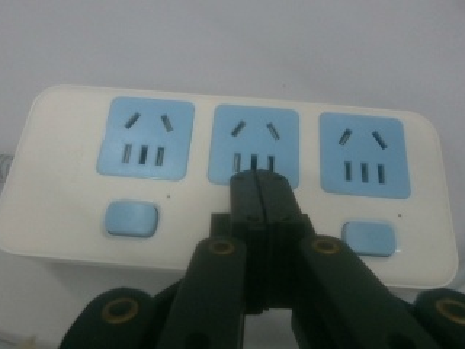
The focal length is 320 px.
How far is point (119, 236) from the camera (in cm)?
10.9
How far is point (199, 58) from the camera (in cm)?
16.8
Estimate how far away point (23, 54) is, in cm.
16.8
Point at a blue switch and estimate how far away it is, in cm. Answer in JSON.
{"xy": [131, 218], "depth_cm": 10.9}
